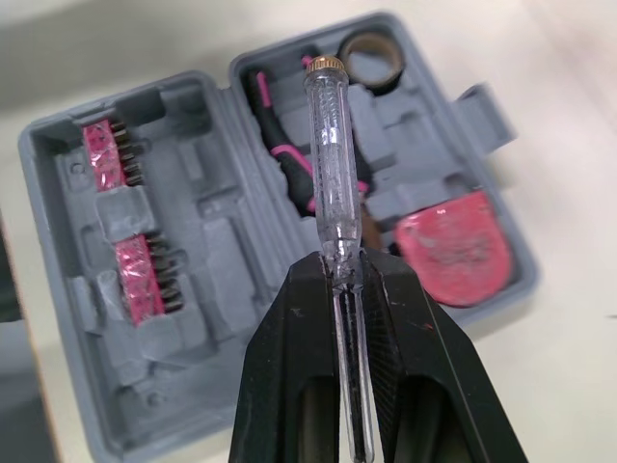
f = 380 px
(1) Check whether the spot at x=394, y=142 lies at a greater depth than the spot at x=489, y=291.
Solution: Yes
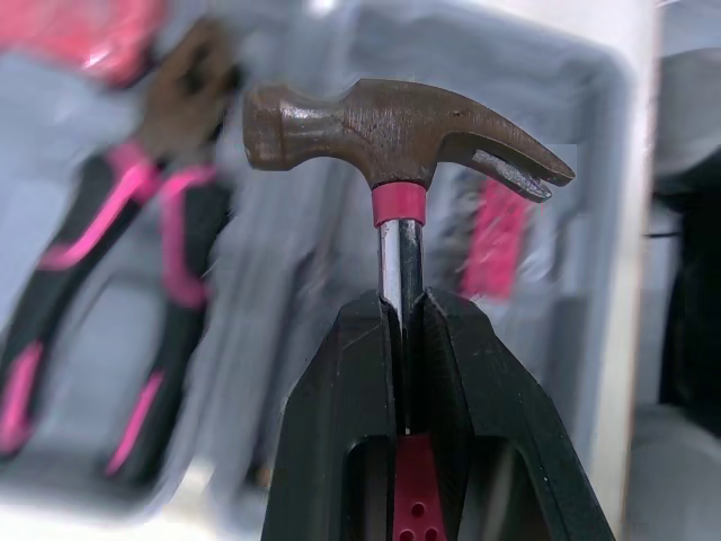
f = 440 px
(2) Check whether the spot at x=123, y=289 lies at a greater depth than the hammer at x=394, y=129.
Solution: Yes
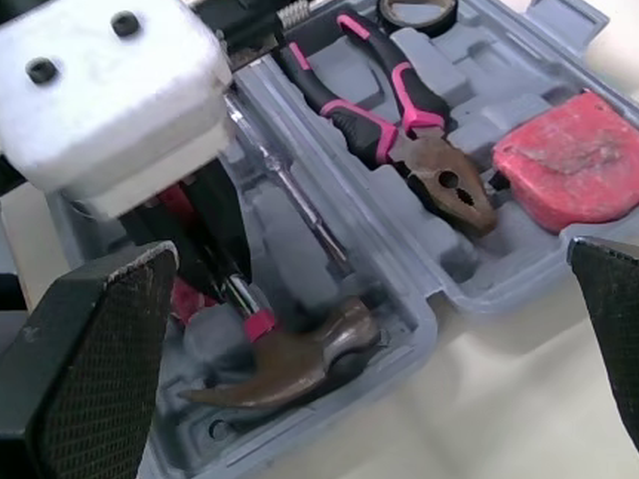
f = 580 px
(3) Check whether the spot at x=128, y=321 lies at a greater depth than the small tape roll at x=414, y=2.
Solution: No
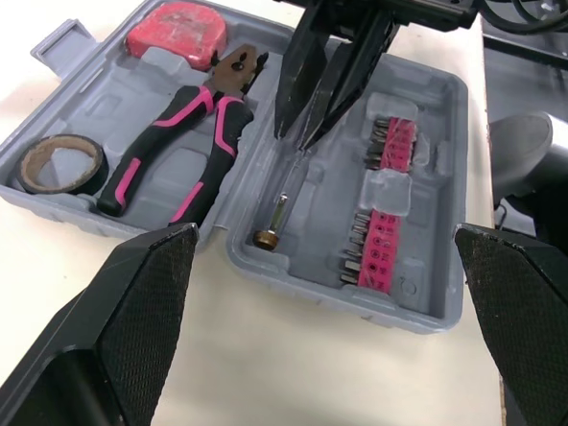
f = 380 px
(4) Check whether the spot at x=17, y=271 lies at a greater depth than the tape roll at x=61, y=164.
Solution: No
